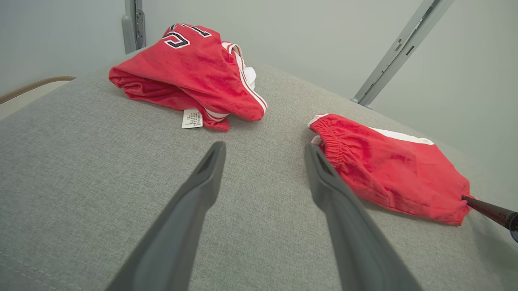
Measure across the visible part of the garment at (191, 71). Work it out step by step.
True span ≈ 16.4 cm
Edge pixels: (139, 52), (262, 98)
Span in the image = sqrt((262 - 139)^2 + (98 - 52)^2) = 131 px
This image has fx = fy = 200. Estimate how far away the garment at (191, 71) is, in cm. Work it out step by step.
Depth = focal length * true span / span in the image = 200 * 16.4 / 131 = 25.0 cm
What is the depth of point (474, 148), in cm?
85.5
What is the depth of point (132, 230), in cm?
16.7
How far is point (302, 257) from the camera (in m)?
0.19
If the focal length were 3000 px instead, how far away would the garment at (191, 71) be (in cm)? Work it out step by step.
Depth = focal length * true span / span in the image = 3000 * 16.4 / 131 = 375.6 cm
